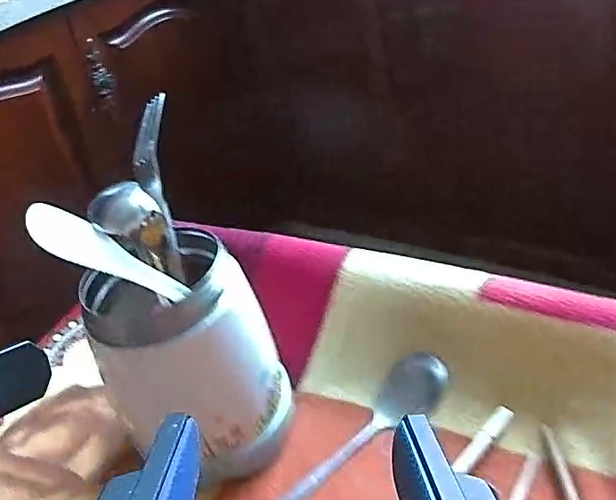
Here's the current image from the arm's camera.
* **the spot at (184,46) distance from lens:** 103.4 centimetres
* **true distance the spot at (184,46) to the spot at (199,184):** 29.7 centimetres
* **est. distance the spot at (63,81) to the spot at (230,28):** 43.3 centimetres
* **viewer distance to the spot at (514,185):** 99.3 centimetres
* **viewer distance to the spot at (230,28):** 112.2 centimetres
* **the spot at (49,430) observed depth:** 36.2 centimetres
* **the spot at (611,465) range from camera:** 25.5 centimetres
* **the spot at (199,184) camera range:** 115.5 centimetres
